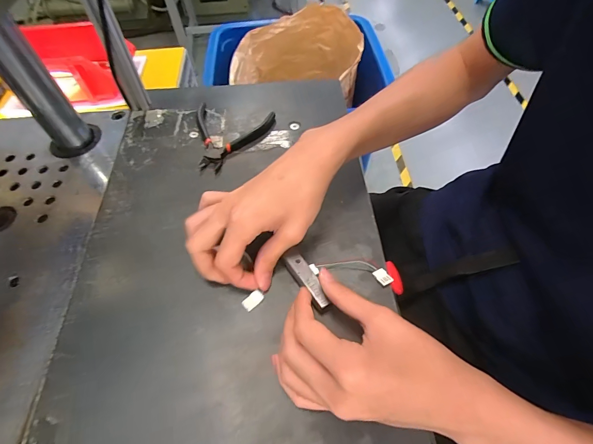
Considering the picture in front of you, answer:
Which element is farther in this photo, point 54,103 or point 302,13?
point 302,13

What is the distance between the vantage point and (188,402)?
0.835 ft

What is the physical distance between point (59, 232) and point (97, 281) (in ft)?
0.274

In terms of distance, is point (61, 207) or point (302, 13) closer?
point (61, 207)

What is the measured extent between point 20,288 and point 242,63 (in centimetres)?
73.3

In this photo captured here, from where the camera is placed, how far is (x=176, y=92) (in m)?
0.481

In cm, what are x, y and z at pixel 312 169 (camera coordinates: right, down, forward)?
(1.4, -4.5, 28.3)

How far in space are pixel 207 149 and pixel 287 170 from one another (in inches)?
6.78

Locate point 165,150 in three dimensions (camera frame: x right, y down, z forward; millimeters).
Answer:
(-165, -90, 416)

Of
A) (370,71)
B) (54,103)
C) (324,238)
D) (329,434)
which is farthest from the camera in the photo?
(370,71)

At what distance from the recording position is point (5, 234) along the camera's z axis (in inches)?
13.77

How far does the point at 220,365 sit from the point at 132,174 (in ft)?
0.820

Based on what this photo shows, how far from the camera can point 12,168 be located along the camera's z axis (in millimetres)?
406

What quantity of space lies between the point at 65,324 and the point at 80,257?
0.068m

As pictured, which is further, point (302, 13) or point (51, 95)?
point (302, 13)

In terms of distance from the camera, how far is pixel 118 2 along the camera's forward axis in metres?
2.251

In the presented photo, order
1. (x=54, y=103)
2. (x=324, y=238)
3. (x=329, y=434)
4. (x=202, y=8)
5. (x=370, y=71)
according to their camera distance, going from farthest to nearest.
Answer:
(x=202, y=8) > (x=370, y=71) > (x=54, y=103) > (x=324, y=238) > (x=329, y=434)

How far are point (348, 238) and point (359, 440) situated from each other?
17.4 centimetres

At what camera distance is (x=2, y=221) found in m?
0.361

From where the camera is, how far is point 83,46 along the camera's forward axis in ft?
1.896

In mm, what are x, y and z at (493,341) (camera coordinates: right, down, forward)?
(223, 135, 375)

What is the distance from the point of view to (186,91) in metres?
0.486

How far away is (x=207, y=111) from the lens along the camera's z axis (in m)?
0.458
